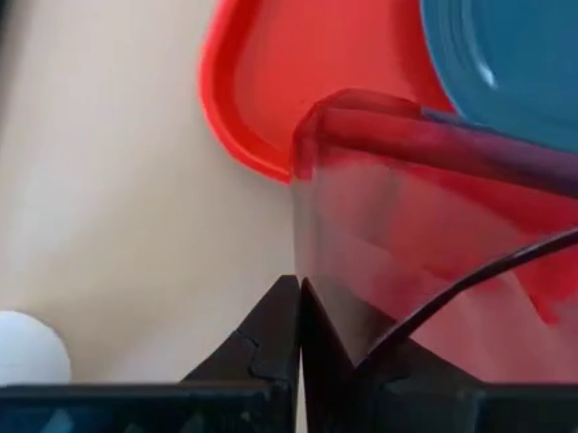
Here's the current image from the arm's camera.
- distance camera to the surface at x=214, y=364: 0.062 metres.
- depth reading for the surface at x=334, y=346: 0.076 metres.
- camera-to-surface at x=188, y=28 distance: 0.329 metres.
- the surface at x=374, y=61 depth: 0.330 metres.
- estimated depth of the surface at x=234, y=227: 0.338 metres.
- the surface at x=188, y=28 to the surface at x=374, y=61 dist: 0.145 metres.
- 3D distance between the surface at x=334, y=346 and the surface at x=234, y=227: 0.267 metres.
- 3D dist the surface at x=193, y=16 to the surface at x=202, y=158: 0.110 metres.
